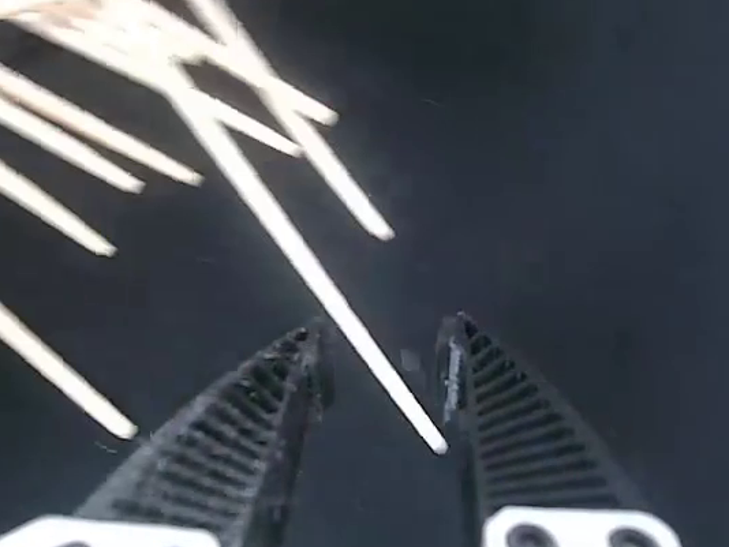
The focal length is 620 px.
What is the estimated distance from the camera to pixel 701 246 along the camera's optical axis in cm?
25.2

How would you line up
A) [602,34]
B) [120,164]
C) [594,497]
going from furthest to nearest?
[602,34], [120,164], [594,497]

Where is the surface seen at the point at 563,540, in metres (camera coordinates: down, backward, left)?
(0.033, -0.076, -0.024)

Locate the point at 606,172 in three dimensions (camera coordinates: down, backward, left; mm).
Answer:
(-40, -244, -97)

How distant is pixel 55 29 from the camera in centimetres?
20.5

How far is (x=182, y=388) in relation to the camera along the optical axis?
8.32 inches

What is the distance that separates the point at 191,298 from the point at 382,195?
0.250 feet

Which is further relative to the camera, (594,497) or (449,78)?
(449,78)

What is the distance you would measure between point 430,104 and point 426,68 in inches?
0.53

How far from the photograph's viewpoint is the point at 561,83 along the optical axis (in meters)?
0.24

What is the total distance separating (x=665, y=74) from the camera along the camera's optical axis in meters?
0.25

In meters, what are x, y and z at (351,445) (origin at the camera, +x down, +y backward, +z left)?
(0.061, -0.222, 0.005)

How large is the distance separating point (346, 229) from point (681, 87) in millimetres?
154

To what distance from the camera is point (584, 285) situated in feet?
0.79

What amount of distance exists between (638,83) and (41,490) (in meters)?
0.26

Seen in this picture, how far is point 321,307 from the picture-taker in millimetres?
221

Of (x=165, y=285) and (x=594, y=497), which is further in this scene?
(x=165, y=285)

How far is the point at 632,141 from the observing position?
247mm

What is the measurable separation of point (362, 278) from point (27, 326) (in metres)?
0.11

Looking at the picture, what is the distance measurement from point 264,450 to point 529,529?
41 mm

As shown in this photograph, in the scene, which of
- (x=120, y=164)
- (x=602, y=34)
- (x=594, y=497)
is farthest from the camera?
(x=602, y=34)

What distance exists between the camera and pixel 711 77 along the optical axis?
0.26 m
